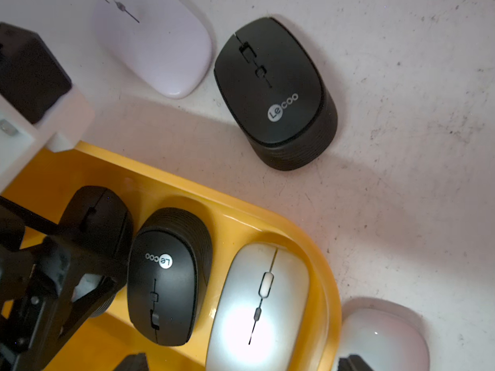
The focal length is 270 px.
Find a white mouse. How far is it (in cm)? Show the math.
Location: (147, 26)
Edge pixels: (125, 64), (180, 1)
Size in the image = sqrt((180 - 125)**2 + (64 - 1)**2) = 84 px
Real size ~ 6.4 cm
Distance = focal length * real size / size in the image = 270 * 6.4 / 84 = 20.6 cm
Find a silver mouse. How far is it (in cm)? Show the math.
Location: (262, 304)
Edge pixels: (215, 312), (297, 335)
Size in the image = sqrt((297 - 215)**2 + (335 - 312)**2) = 85 px
Real size ~ 5.6 cm
Distance = focal length * real size / size in the image = 270 * 5.6 / 85 = 17.8 cm
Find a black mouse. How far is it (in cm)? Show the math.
Location: (275, 95)
Edge pixels: (237, 31), (315, 158)
Size in the image = sqrt((315 - 237)**2 + (158 - 31)**2) = 149 px
Real size ~ 9.6 cm
Distance = focal length * real size / size in the image = 270 * 9.6 / 149 = 17.4 cm
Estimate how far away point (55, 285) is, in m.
0.14
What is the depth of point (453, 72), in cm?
16.9
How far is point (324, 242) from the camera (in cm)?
19.1
